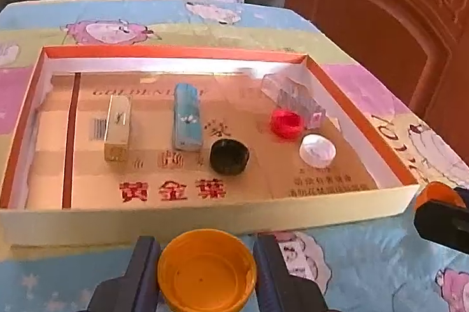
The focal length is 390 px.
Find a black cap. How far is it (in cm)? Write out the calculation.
Position in the image: (229, 157)
Endpoints: (209, 157), (249, 157)
Apparent span = 249 - 209 = 40 px
True span: about 3.2 cm
Distance from the camera = focal length * true span / apparent span = 390 * 3.2 / 40 = 31.2 cm
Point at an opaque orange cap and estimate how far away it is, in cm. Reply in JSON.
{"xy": [207, 281], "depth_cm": 11.6}
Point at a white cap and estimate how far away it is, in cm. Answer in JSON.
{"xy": [318, 150], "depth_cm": 32.2}
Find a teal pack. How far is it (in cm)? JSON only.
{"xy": [189, 115], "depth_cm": 32.8}
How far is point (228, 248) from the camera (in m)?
0.12
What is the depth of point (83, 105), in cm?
33.8
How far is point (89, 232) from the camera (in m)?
0.22
